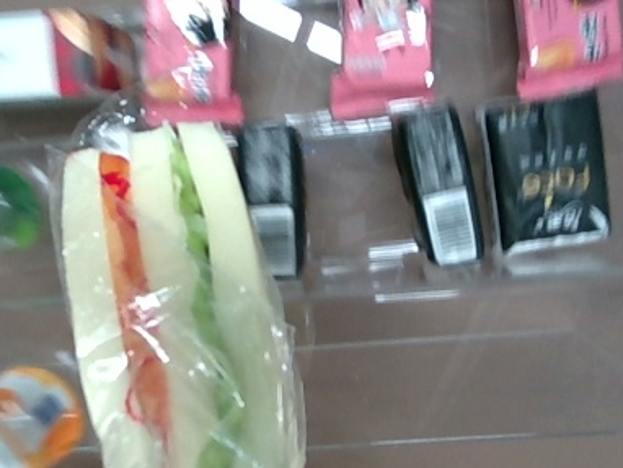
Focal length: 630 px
Q: Would you say the point at (592,196) lies more than 20 in from where the camera is?
A: No.
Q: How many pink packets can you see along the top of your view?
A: Three
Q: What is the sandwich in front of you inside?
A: Clear plastic wrapping
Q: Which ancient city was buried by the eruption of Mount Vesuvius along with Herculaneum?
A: Pompeii
Q: What's the distance from my viewpoint to the point at (558,124)?
A: Estimated at 12.2 in.
Q: At what distance from the camera does the point at (201,196) appear?
A: About 5.3 in.
Q: What's the distance from my viewpoint to the sandwich at (181,377)?
A: It's about 4.7 in away.
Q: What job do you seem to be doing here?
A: Handling food items on a store display
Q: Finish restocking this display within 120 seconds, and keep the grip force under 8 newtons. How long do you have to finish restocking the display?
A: You have 120 seconds to finish.
